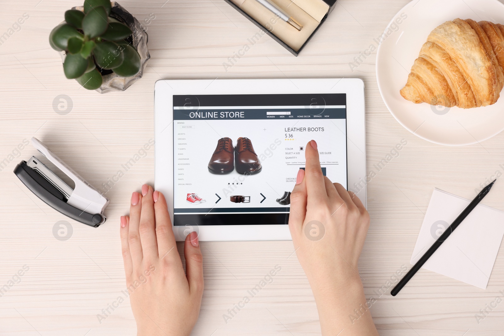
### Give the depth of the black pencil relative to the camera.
approximately 15.6 inches

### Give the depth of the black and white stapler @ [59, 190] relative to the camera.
approximately 15.2 inches

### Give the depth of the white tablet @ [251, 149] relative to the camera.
approximately 15.7 inches

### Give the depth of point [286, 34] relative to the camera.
approximately 15.2 inches

